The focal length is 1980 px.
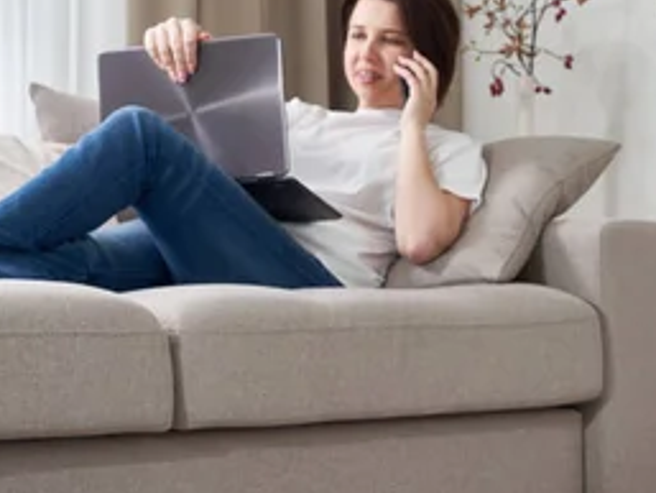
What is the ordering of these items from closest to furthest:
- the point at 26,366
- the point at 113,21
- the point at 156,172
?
the point at 26,366 < the point at 156,172 < the point at 113,21

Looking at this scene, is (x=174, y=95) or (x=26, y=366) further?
(x=174, y=95)

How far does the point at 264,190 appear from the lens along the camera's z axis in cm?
337

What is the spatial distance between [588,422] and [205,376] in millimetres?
955

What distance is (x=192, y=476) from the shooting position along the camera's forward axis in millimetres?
2741

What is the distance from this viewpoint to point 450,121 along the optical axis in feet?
17.9

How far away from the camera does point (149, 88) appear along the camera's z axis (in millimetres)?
3365

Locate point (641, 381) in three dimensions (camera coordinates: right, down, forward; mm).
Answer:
(553, 239, 3479)

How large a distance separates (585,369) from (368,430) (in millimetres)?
524

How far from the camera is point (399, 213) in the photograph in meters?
3.42

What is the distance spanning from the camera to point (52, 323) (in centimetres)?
255

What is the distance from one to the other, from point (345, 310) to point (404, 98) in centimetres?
91

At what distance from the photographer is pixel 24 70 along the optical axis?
179 inches

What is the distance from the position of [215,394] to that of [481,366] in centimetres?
59

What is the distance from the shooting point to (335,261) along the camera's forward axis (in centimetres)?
344

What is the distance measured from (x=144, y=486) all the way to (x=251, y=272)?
0.62m

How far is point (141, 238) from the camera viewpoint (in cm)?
330

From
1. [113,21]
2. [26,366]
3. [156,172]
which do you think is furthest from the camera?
[113,21]

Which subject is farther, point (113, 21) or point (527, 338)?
point (113, 21)

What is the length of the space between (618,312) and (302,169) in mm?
620

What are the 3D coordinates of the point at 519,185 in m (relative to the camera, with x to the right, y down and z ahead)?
(0.33, -0.11, 3.45)

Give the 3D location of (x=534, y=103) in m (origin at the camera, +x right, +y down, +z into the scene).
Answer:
(0.55, -0.38, 5.23)

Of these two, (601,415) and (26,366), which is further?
(601,415)
